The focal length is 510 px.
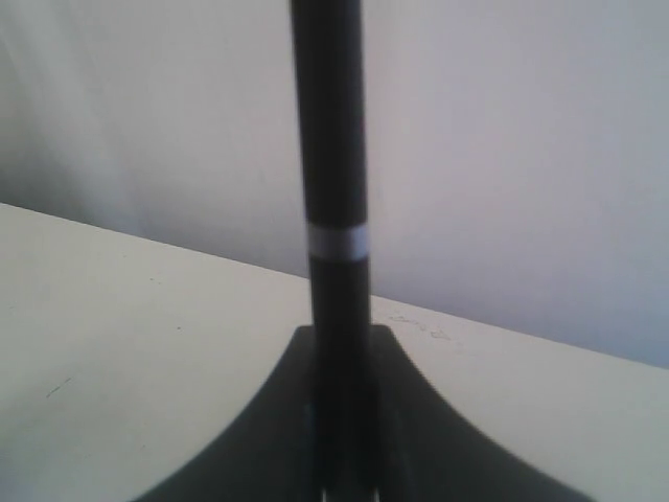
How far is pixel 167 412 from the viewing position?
0.497 m

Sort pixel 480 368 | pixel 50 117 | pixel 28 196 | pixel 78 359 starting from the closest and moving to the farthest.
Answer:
1. pixel 480 368
2. pixel 78 359
3. pixel 50 117
4. pixel 28 196

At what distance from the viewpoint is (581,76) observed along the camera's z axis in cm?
44.7

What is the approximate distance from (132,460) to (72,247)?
1.619 feet

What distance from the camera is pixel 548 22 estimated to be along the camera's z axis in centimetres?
44.0

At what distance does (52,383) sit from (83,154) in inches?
20.92

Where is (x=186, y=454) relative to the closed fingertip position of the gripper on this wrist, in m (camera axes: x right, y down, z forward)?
(-0.129, 0.163, 0.332)

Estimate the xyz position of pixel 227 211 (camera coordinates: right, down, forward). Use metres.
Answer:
(-0.167, -0.026, 0.810)

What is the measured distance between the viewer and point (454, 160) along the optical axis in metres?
0.551

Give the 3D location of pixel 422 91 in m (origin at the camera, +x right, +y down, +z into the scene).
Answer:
(0.092, -0.141, 0.531)

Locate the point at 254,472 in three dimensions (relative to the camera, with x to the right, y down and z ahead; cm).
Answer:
(-1.0, 3.2, 6.8)

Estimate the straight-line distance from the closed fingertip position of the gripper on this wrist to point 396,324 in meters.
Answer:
0.461

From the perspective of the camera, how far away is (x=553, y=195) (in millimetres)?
512

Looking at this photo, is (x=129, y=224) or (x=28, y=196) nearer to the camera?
(x=129, y=224)

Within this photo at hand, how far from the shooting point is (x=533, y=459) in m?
0.406

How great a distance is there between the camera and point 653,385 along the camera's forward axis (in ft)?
1.484

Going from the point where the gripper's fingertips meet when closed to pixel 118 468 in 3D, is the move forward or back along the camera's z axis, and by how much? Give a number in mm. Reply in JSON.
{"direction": "forward", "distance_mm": 328}

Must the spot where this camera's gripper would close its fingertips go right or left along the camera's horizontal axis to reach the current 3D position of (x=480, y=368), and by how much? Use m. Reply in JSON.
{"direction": "right", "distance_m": 0.139}

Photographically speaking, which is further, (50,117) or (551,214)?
(50,117)

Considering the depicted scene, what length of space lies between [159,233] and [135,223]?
0.210 ft

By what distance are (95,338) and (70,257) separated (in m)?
0.247

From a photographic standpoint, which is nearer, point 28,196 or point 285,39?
point 285,39

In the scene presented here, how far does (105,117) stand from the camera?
2.844 ft

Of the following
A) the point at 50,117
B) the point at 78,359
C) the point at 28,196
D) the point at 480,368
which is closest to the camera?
the point at 480,368

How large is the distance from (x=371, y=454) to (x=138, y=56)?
30.17 inches

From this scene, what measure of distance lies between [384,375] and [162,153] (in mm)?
799

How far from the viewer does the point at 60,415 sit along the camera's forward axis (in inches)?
20.10
